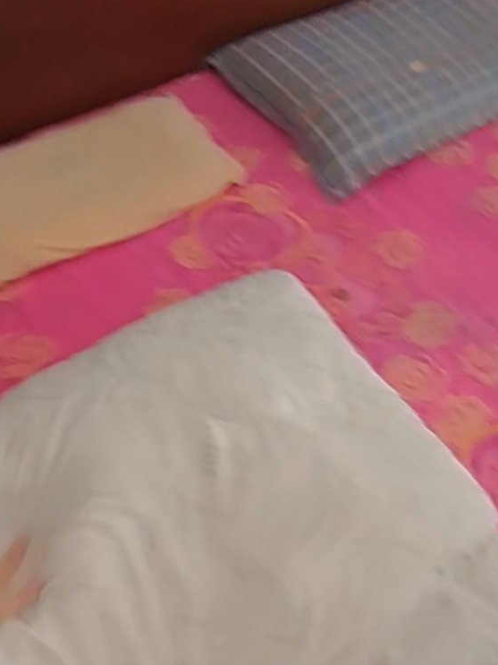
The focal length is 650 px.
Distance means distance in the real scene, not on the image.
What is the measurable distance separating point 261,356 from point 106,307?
0.335 meters

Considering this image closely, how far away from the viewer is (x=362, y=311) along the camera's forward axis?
1.021 metres

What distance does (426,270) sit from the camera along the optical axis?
106.5 centimetres

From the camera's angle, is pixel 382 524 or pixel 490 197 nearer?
pixel 382 524

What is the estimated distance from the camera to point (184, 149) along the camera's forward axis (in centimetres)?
121.2

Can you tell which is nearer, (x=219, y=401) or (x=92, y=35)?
(x=219, y=401)

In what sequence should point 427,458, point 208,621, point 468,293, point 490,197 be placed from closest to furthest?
point 208,621, point 427,458, point 468,293, point 490,197

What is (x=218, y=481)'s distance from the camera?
69.8cm

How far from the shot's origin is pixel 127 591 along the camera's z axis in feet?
2.108

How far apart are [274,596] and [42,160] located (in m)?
0.845

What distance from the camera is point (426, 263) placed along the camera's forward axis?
3.528ft

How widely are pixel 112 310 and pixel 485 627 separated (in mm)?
681

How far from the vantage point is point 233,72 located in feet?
4.238

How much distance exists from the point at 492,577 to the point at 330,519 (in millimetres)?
208

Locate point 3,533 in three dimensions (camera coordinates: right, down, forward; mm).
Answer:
(-258, 212, 685)

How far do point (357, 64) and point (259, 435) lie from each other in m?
0.893

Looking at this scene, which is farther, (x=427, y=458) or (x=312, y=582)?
(x=427, y=458)

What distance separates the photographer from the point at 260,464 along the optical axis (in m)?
0.708

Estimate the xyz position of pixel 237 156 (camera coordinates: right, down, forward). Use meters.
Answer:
(-0.021, -0.331, 1.235)

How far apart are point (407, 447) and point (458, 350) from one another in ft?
0.998

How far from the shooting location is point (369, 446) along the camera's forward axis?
0.730 meters

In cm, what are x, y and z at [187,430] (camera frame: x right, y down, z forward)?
(-6.9, 11.1, 72.6)

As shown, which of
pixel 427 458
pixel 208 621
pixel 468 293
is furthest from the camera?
pixel 468 293
